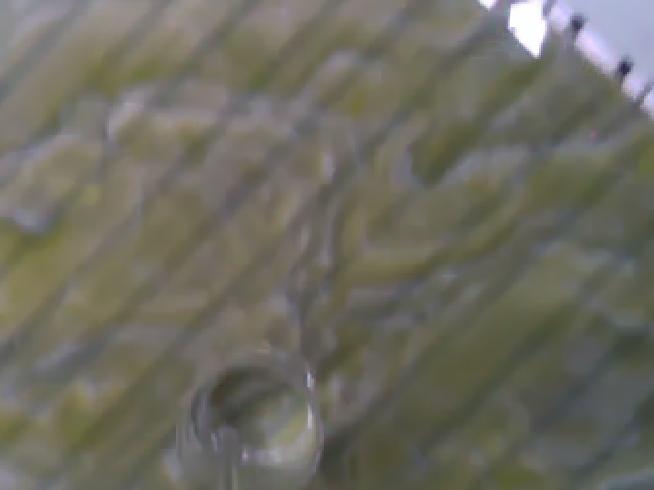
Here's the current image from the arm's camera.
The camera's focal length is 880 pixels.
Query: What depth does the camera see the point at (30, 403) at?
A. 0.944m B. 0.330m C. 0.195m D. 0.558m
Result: D. 0.558m
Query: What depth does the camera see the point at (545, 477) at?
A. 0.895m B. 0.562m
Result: B. 0.562m
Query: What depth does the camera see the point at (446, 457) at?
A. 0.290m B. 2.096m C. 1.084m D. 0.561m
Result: D. 0.561m
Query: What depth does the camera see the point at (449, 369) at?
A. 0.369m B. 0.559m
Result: B. 0.559m
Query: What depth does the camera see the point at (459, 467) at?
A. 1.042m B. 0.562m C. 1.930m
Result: B. 0.562m
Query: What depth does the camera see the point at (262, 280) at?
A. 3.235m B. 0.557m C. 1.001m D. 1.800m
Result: B. 0.557m
